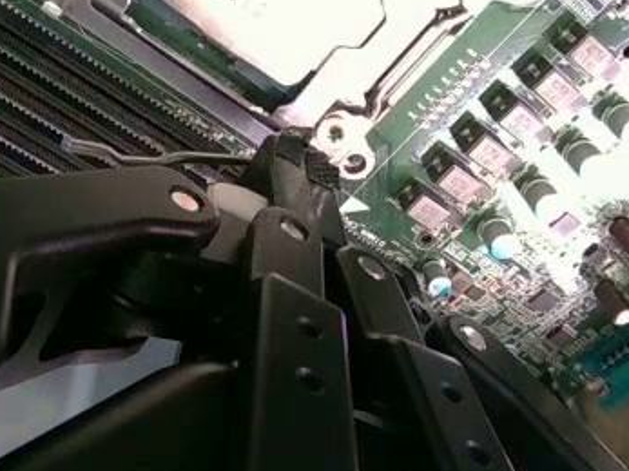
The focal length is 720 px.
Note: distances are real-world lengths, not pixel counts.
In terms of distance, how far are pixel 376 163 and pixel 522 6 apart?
0.049m

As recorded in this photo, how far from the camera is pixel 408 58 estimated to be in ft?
0.530

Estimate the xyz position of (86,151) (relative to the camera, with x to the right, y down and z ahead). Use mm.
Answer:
(-54, -20, 164)

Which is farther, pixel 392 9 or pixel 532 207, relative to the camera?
pixel 532 207

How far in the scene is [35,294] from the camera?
0.299 ft

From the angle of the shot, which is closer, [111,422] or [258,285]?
[111,422]

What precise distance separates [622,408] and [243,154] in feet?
0.455

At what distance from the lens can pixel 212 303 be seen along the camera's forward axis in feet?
0.375

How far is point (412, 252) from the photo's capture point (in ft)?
0.654

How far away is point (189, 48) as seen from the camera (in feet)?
0.514

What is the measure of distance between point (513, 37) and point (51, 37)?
10.4 centimetres

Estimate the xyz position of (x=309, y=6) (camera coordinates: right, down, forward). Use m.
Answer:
(-0.001, -0.048, 0.150)

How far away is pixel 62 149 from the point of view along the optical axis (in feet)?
0.547

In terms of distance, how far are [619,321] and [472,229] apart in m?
0.049

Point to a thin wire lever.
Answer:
(149,156)

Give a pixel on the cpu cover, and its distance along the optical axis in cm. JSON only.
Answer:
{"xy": [374, 42], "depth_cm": 15.7}

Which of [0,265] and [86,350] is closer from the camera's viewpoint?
[0,265]

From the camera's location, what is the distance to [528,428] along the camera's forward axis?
0.359 feet

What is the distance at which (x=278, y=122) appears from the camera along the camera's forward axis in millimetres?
165
